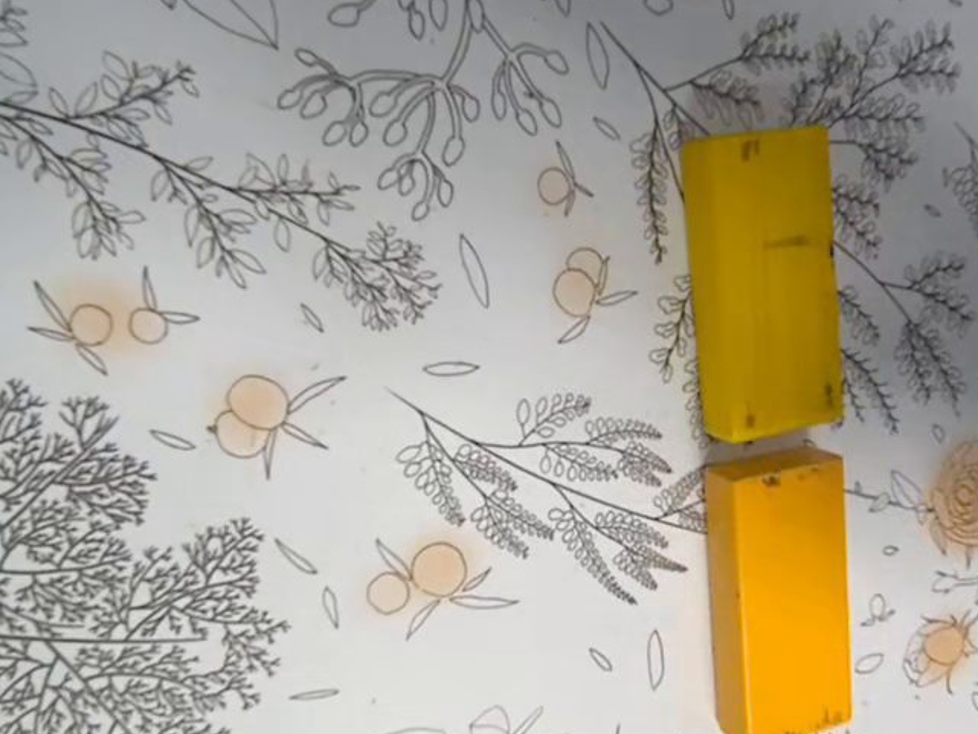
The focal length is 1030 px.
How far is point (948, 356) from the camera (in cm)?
25.4
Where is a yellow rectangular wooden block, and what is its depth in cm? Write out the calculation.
Pixel: (763, 284)
Opposite edges: (691, 292), (834, 280)
Span in pixels = √((834 - 691)² + (292 - 280)²) = 144 px
Real span ≈ 3.1 cm
Depth = focal length · real span / span in pixels = 1030 · 3.1 / 144 = 22.2 cm
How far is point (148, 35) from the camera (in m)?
0.175
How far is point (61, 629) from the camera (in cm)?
18.4
